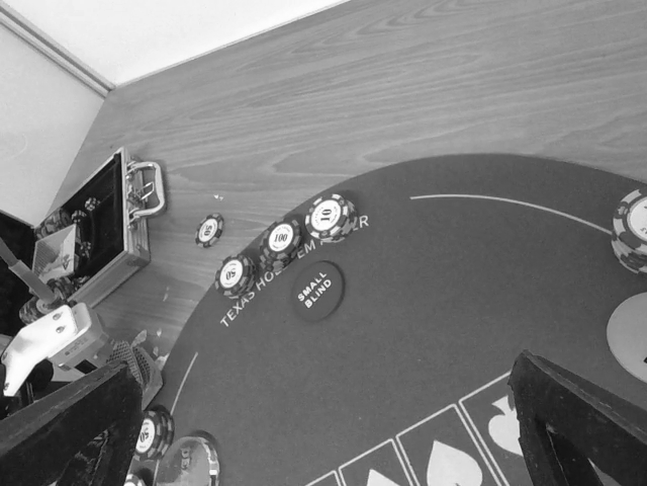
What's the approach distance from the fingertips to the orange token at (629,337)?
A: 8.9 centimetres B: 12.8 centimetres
A: 8.9 centimetres
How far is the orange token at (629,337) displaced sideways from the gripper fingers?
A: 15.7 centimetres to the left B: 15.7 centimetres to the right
B: 15.7 centimetres to the right
